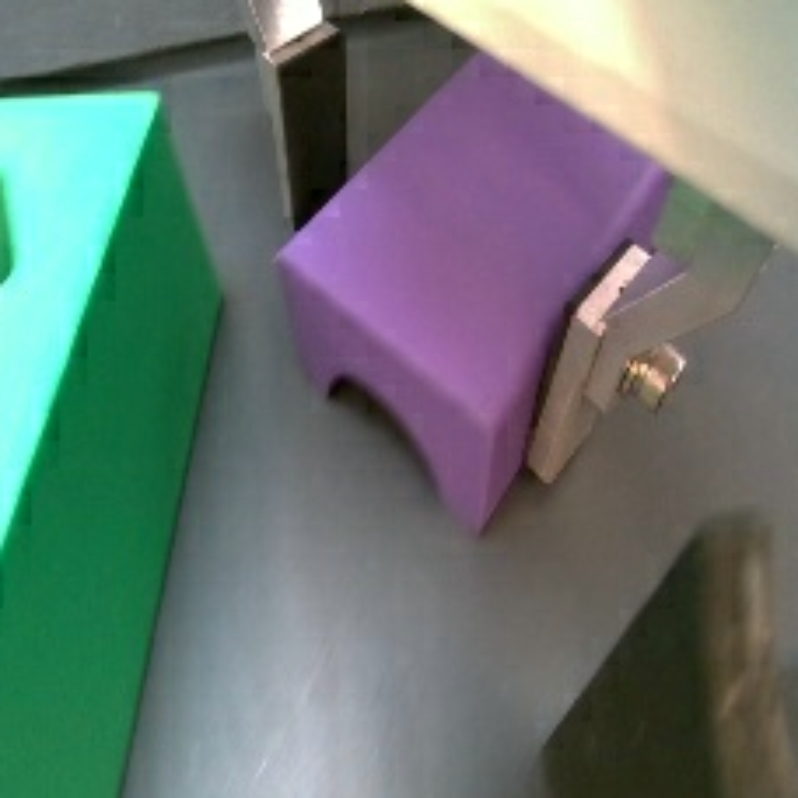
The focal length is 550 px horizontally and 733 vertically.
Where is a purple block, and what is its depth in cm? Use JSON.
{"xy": [439, 281], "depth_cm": 11.4}
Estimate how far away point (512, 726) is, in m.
0.110
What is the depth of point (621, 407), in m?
0.142
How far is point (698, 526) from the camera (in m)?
0.126
